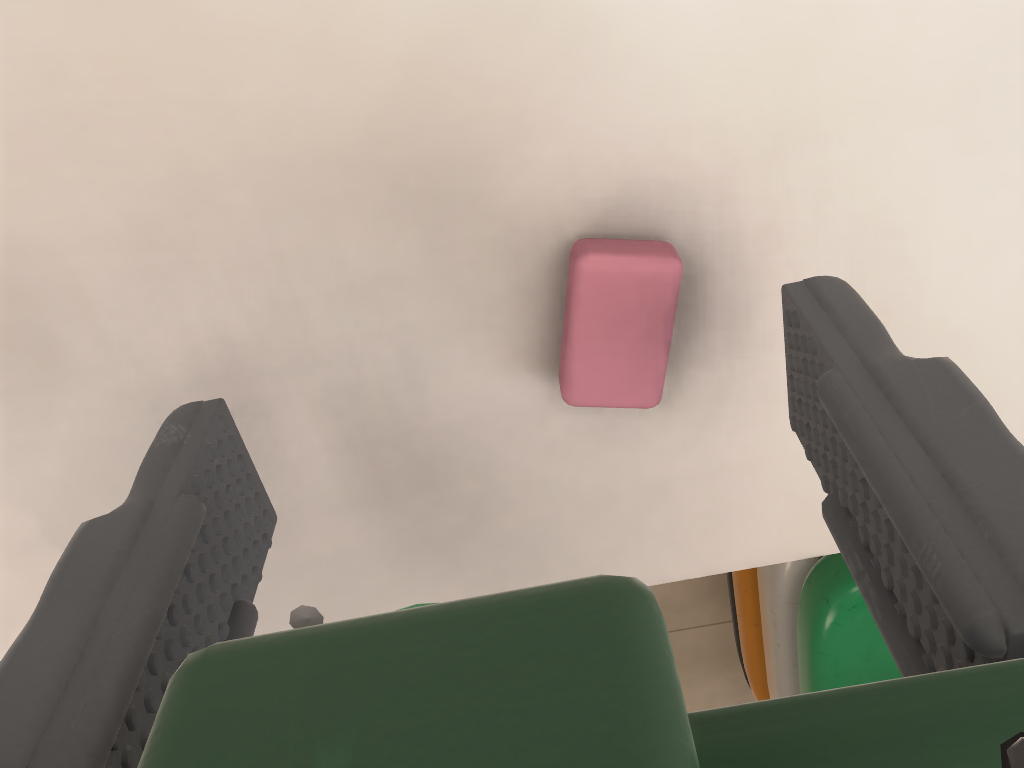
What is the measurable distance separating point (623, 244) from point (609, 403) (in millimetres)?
33

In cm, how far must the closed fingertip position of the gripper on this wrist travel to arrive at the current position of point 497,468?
5.0

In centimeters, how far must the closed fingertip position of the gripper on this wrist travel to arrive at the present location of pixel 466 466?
5.0

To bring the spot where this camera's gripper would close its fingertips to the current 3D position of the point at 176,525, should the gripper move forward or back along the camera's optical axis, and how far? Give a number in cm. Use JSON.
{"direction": "back", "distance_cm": 3.2}

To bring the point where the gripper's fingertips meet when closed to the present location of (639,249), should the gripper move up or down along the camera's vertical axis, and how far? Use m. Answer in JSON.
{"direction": "up", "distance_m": 0.030}

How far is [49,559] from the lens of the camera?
8.51 inches

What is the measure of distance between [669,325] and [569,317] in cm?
1.9

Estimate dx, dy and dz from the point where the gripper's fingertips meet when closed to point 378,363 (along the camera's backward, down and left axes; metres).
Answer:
(-0.032, -0.009, 0.028)

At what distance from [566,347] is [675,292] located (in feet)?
0.078

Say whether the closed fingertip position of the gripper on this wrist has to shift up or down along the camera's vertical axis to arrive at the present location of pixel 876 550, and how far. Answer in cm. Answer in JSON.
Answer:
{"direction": "down", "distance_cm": 1.8}

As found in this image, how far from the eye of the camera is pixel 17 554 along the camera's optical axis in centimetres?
21.5

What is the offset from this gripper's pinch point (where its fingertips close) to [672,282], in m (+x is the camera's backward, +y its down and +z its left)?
(-0.011, -0.023, -0.030)

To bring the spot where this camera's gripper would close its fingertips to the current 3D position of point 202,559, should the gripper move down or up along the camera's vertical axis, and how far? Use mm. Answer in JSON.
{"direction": "down", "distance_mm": 22}

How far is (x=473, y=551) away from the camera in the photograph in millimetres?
219

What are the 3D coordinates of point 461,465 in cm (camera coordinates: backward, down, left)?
(-20.5, 1.9, 1.1)

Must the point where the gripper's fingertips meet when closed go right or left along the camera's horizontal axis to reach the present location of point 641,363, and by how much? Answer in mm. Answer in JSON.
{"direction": "right", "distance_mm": 26}

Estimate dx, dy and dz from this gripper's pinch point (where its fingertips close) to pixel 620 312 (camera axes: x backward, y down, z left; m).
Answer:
(-0.014, -0.018, -0.021)

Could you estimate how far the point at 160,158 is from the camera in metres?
0.166

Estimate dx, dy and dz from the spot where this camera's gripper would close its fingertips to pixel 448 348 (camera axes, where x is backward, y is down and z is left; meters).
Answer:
(-0.031, -0.012, 0.013)

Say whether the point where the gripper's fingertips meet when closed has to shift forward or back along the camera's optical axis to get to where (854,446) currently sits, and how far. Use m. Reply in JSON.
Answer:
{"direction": "back", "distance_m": 0.046}
